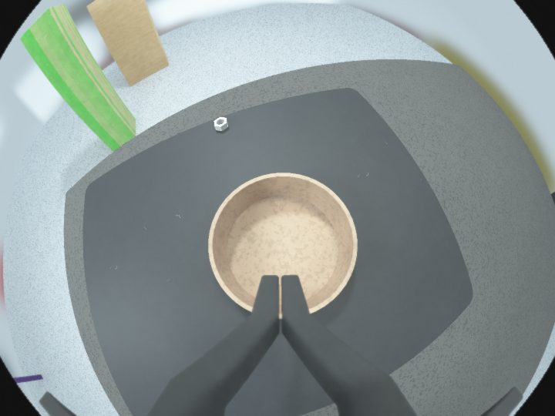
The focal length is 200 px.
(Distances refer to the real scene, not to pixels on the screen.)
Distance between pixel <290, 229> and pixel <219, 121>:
16 cm
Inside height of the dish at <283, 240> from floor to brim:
3 cm
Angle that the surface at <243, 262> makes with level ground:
0°
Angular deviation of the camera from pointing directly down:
21°
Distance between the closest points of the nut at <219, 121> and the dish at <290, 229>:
10 cm
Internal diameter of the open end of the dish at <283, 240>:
11 cm
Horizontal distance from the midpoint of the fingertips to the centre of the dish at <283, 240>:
3 cm
